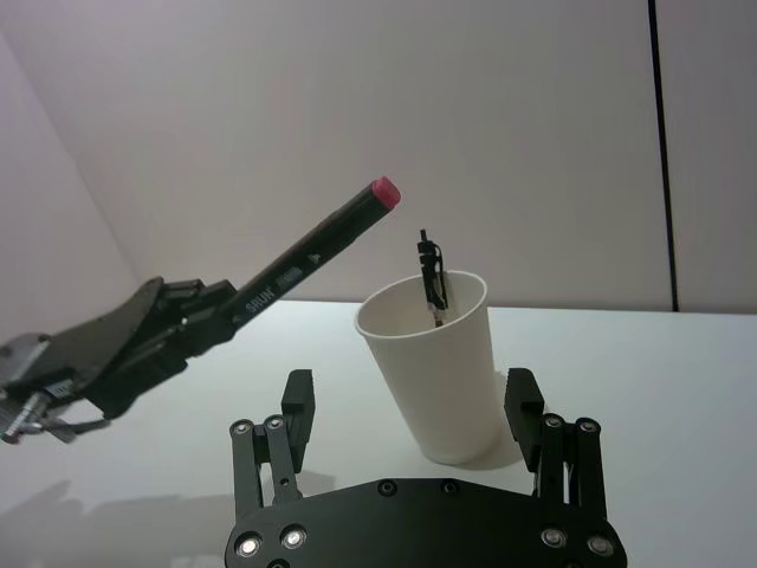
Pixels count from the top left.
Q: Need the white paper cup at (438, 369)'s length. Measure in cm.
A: approximately 13.2 centimeters
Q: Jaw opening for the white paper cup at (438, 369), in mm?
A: approximately 68 millimeters
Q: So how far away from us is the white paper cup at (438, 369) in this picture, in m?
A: approximately 0.276 meters
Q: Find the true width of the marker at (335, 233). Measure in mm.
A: approximately 15 millimeters
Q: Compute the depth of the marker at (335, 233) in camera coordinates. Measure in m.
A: approximately 0.204 meters
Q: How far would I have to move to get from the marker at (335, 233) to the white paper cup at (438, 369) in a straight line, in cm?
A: approximately 11.6 centimeters
